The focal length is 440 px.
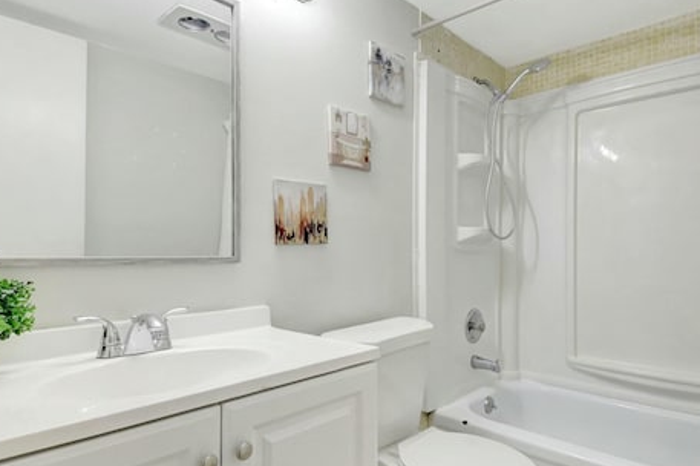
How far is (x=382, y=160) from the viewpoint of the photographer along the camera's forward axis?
1.85 metres

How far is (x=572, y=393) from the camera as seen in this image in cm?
220

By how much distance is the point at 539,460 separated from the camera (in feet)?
5.28

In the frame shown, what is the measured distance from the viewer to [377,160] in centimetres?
183

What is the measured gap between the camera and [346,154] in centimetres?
169

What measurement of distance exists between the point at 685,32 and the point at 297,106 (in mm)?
1860

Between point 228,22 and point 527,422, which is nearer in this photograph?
point 228,22

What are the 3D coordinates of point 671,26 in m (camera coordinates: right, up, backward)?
(1.53, 0.98, -2.03)

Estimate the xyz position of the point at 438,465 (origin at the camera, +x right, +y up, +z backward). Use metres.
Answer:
(0.28, -0.74, -1.32)

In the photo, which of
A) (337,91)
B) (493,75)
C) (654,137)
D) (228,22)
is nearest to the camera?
(228,22)

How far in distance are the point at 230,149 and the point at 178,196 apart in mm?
212

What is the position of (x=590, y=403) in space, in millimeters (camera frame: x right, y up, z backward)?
(1249, -887, -2100)

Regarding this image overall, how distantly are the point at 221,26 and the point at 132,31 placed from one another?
25 cm

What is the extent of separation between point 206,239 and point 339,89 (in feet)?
2.53

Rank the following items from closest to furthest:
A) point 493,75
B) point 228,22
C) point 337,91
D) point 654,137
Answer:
point 228,22 → point 337,91 → point 654,137 → point 493,75

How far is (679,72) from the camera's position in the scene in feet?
6.47

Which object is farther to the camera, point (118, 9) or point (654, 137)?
point (654, 137)

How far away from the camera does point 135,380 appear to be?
1.04 meters

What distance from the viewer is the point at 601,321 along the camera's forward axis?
7.12 feet

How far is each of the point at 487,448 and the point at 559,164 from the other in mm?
1640

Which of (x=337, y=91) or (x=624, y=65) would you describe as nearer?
(x=337, y=91)

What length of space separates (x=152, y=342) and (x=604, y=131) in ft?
7.44

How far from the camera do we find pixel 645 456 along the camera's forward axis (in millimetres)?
1880
